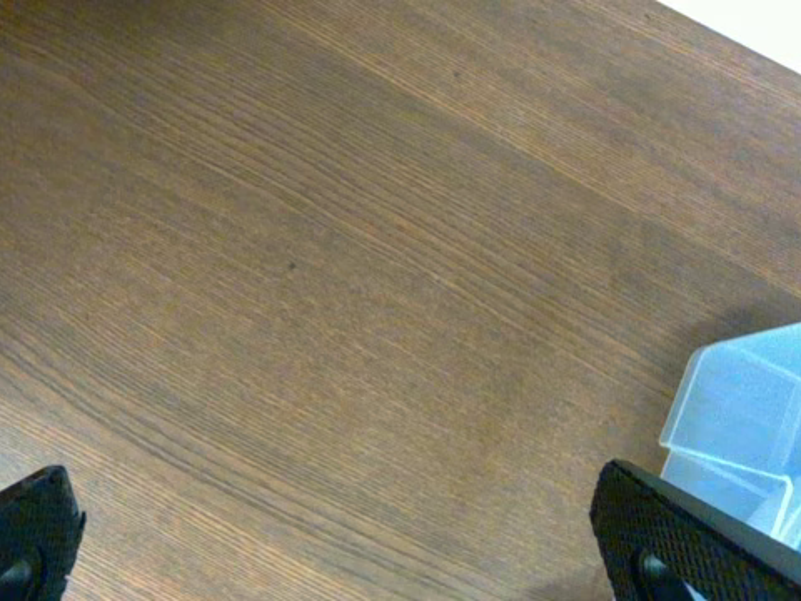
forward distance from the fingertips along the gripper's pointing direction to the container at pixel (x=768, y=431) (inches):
7.3
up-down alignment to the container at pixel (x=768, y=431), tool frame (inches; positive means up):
-5.5
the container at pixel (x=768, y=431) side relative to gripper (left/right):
right
